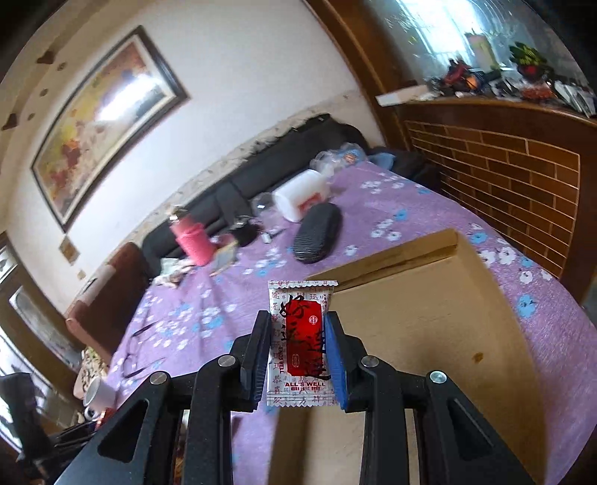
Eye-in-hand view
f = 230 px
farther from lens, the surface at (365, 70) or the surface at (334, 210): the surface at (365, 70)
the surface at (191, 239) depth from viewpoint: 584mm
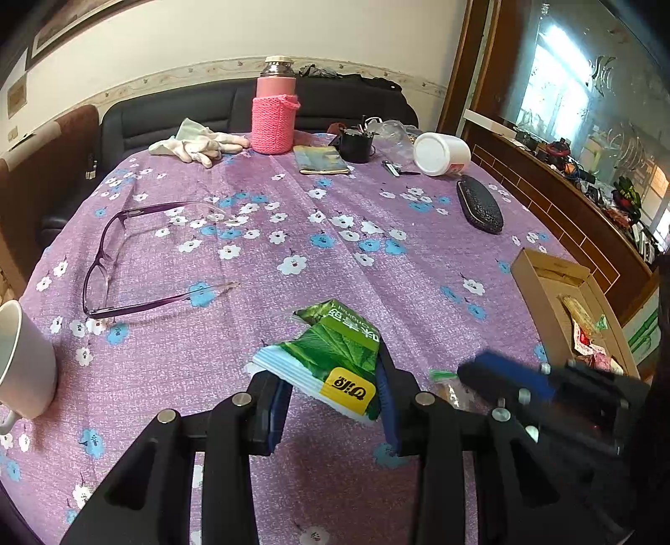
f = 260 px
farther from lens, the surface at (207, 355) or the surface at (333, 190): the surface at (333, 190)
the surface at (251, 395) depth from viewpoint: 81mm
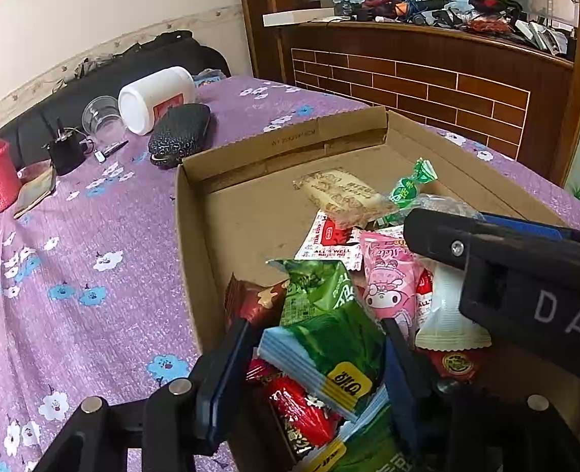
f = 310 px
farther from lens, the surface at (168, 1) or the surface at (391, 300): the surface at (168, 1)
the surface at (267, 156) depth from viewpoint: 270mm
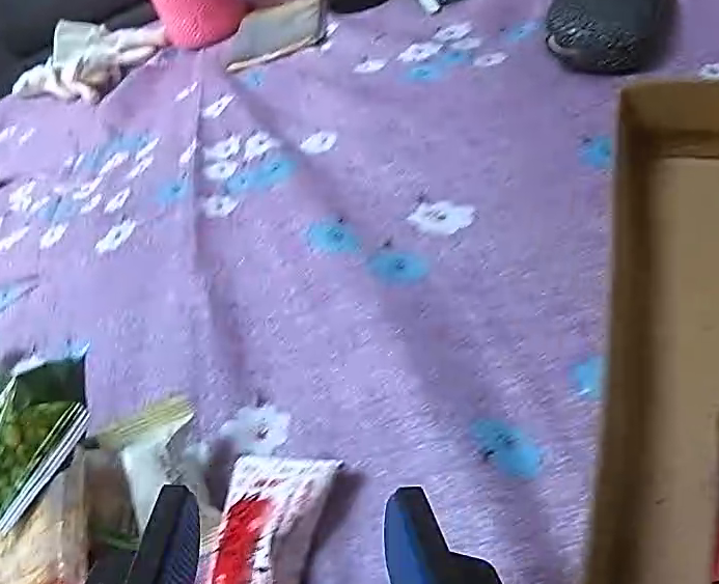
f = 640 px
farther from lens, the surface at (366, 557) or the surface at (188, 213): the surface at (188, 213)
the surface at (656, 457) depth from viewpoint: 170mm
